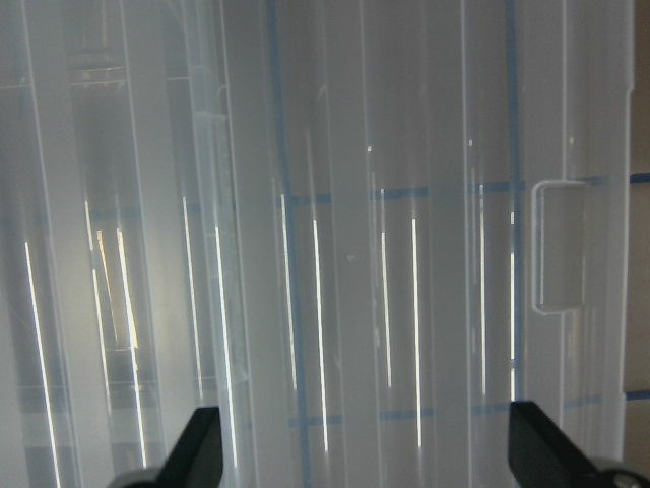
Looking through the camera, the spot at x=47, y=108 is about 42 centimeters away.
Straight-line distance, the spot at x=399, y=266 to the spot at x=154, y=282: 24 centimeters.
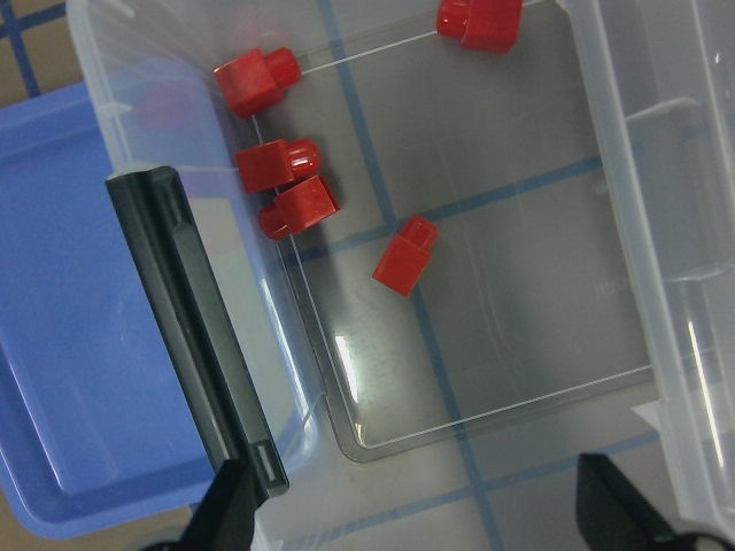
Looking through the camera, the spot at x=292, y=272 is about 43 centimeters away.
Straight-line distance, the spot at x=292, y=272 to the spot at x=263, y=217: 6 centimeters.
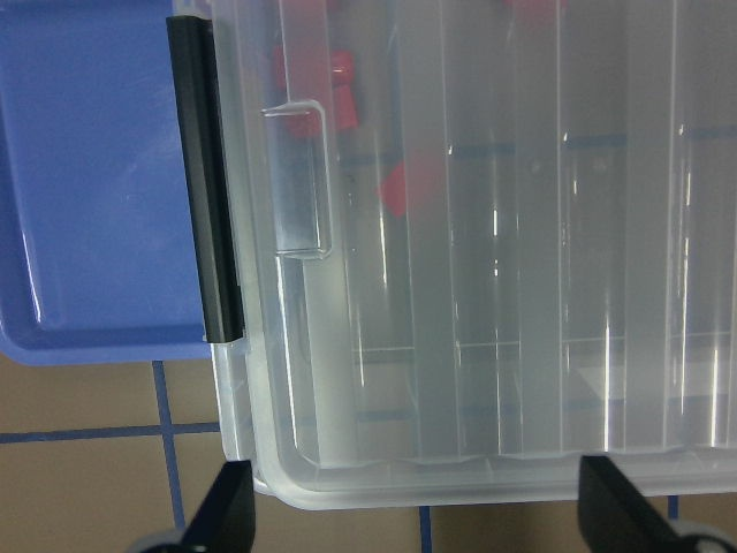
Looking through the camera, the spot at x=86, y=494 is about 52 centimeters away.
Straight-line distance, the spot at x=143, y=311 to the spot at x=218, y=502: 40 centimeters.
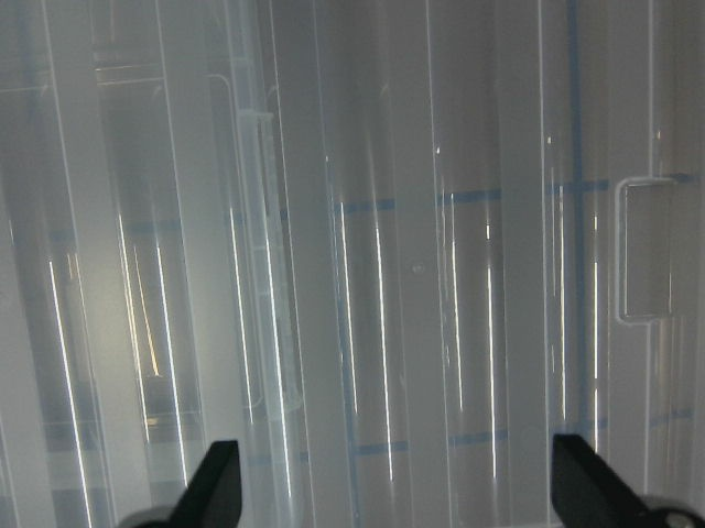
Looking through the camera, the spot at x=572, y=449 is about 14 centimeters away.
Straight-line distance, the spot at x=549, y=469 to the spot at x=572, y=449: 39 centimeters.
